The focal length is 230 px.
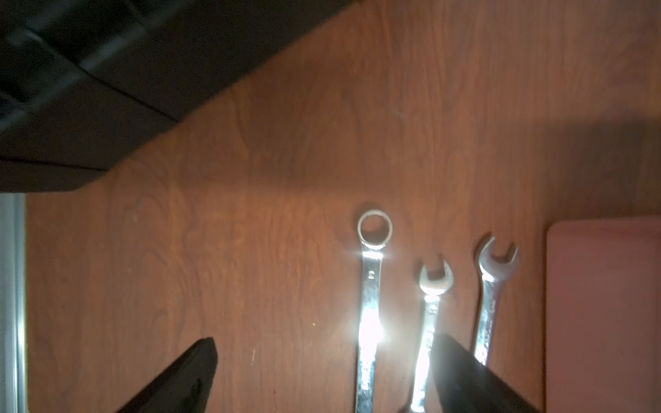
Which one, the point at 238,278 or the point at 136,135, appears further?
the point at 238,278

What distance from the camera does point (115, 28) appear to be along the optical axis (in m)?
0.097

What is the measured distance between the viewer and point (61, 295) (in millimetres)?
201

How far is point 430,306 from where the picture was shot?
0.203 meters

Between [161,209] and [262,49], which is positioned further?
[161,209]

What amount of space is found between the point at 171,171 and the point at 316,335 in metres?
0.184

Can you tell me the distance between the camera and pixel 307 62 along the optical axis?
19.5 cm

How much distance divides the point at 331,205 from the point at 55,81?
165mm

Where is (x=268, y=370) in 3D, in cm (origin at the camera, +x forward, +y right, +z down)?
(20.9, -5.3, 13.7)

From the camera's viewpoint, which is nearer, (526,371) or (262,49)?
(262,49)

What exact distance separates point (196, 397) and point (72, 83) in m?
0.133

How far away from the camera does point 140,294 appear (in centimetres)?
20.3

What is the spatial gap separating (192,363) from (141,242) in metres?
0.171

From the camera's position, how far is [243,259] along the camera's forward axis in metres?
0.204

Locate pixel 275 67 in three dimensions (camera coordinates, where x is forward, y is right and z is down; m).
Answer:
(0.195, -0.044, -0.111)

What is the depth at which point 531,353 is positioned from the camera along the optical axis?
0.206m

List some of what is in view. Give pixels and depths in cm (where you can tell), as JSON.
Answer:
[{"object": "small open-end wrench", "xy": [431, 307], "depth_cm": 20.3}, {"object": "ring-ended combination wrench", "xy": [369, 307]}]

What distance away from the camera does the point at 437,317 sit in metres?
0.203
